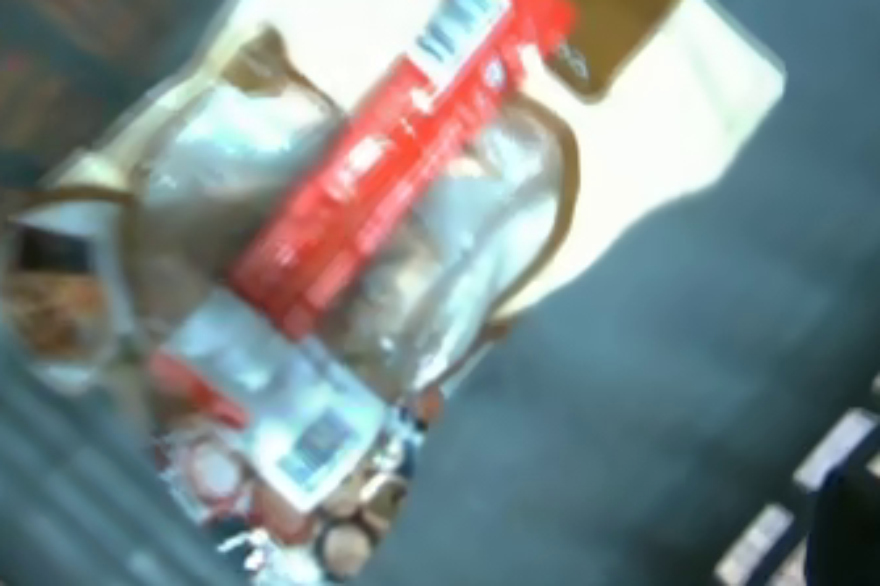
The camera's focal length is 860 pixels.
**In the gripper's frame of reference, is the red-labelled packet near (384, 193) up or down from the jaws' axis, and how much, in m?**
down: 0.030

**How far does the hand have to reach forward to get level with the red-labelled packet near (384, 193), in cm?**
14.9

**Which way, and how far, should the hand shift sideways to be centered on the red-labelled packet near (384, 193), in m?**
right: 0.011

